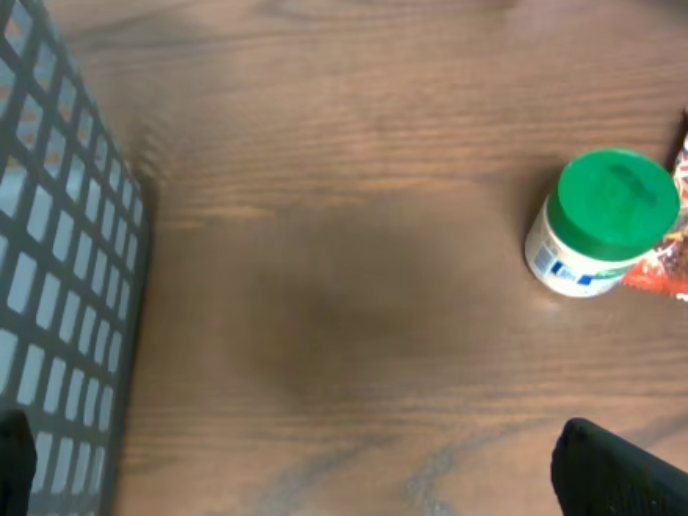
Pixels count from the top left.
range the surface at column 630, row 77 to the surface at column 275, row 138	0.30 m
range the surface at column 315, row 41 to the surface at column 129, row 14	0.21 m
range the surface at column 14, row 391 to the surface at column 10, row 193	0.09 m
camera depth of the surface at column 10, row 193	0.21 m
the surface at column 129, row 14 farther than the surface at column 275, row 138 by	0.09 m
the surface at column 630, row 77 distance from viewpoint	0.44 m
